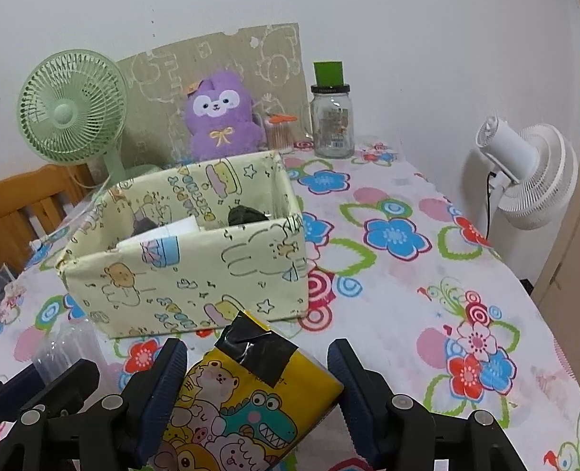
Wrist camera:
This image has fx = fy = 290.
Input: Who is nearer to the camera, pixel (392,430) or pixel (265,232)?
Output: Pixel (392,430)
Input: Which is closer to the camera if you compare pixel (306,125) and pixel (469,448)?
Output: Pixel (469,448)
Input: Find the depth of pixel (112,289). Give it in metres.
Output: 0.190 m
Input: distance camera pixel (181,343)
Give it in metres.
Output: 0.103 m
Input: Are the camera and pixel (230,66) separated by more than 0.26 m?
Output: Yep
